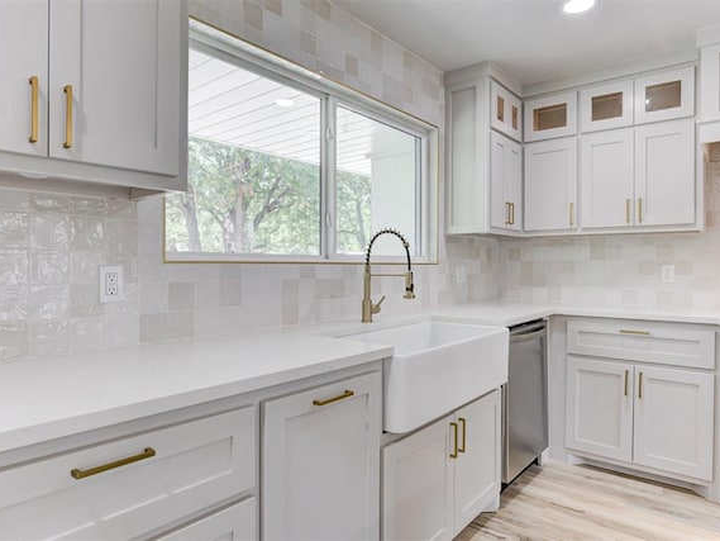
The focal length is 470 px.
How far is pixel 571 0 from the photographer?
2214mm

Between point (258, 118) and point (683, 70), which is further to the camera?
point (683, 70)

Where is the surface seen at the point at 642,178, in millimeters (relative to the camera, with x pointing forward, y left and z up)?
(2883, -1718, 562)

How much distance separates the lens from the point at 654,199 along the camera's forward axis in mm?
2840

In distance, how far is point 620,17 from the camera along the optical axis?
2.39m

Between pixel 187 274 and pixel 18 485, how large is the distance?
3.20ft

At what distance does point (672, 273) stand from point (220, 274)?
2.80 metres

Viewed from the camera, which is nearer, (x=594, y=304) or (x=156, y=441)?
(x=156, y=441)

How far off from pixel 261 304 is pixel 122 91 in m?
0.96

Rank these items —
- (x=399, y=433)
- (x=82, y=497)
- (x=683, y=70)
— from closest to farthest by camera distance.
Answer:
(x=82, y=497) → (x=399, y=433) → (x=683, y=70)

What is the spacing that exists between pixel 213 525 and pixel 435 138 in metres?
2.55

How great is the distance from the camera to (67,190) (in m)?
1.34

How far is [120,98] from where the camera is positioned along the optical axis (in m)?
1.17

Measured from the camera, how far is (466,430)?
197cm

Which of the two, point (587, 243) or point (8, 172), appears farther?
point (587, 243)

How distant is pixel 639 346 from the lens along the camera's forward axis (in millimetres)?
2668

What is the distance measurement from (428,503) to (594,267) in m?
2.26

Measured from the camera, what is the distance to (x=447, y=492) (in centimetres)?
187

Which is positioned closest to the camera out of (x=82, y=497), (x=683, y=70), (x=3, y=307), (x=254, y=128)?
(x=82, y=497)

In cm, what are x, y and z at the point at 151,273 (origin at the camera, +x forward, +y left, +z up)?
(156, 69, -1)

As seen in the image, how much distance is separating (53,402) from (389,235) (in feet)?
6.99

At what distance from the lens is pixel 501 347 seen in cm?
211

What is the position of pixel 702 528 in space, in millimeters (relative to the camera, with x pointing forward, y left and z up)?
(2199, -1593, -1199)
